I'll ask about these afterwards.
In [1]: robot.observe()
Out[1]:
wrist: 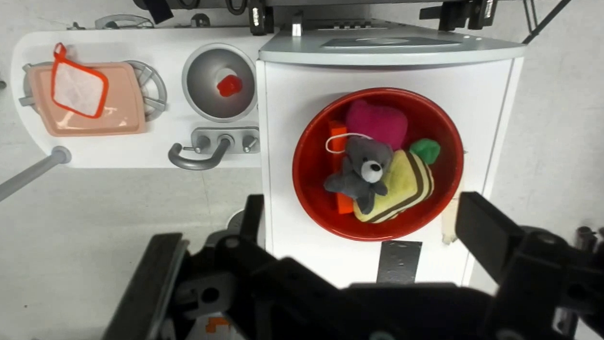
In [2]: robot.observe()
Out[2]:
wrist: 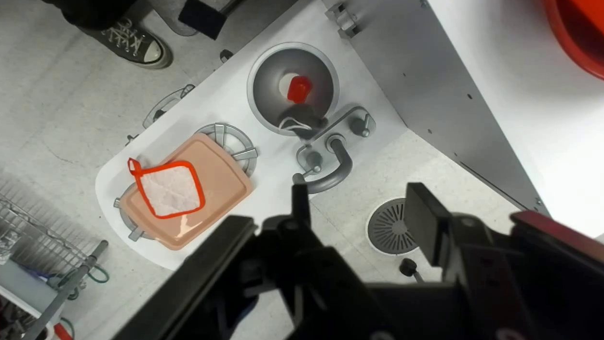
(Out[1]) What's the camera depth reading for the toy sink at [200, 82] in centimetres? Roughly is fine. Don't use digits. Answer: Seventy-four centimetres
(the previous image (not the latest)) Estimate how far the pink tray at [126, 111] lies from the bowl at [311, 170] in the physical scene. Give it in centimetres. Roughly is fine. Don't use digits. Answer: Fifty-four centimetres
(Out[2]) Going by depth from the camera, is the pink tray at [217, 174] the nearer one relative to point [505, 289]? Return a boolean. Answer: False
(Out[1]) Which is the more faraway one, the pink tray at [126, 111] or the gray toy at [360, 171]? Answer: The pink tray
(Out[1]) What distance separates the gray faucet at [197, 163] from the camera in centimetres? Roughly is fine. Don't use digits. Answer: Sixty-three centimetres
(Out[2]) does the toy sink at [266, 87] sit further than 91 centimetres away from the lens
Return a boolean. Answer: False
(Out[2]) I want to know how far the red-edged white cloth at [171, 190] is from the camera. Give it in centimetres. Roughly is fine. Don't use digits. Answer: Sixty-four centimetres
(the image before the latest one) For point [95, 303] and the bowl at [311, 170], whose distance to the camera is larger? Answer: Point [95, 303]
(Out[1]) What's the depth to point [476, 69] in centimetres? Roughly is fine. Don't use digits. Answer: Thirty-four centimetres
